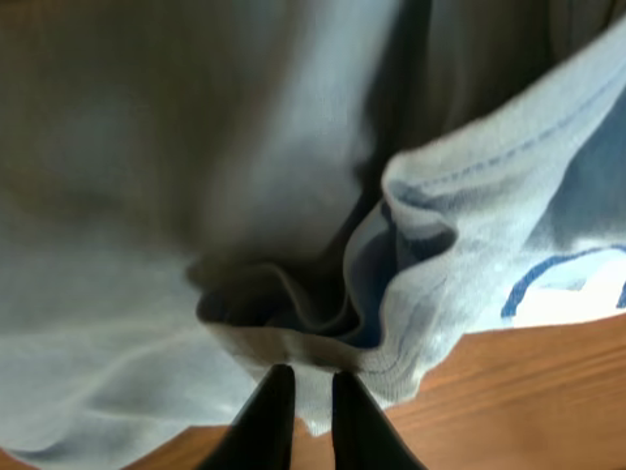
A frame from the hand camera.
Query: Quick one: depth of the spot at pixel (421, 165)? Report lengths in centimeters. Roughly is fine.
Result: 8 cm
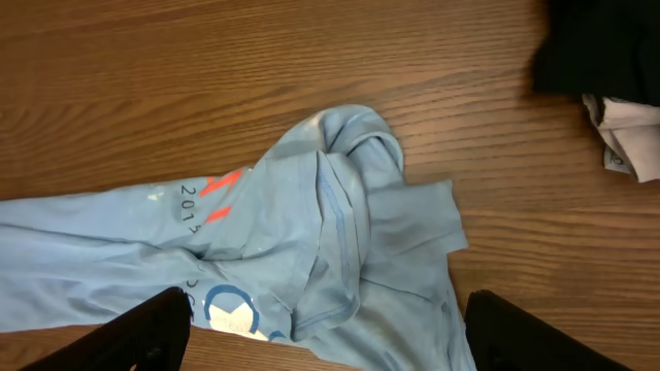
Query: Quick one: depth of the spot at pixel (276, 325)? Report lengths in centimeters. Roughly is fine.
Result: 31 cm
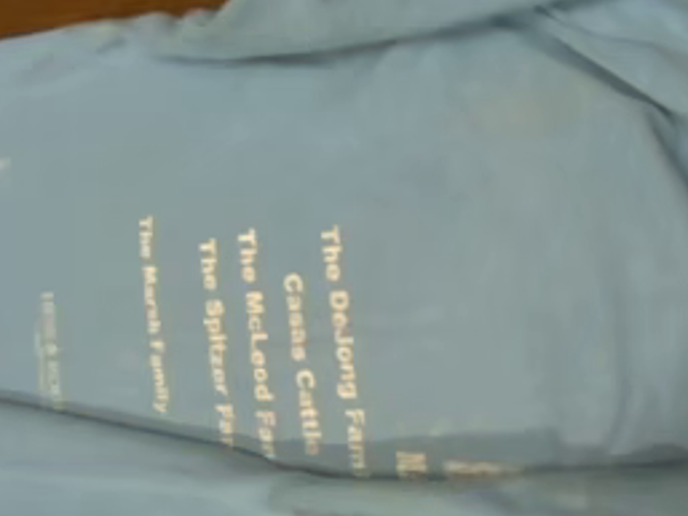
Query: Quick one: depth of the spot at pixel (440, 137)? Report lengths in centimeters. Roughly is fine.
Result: 34 cm
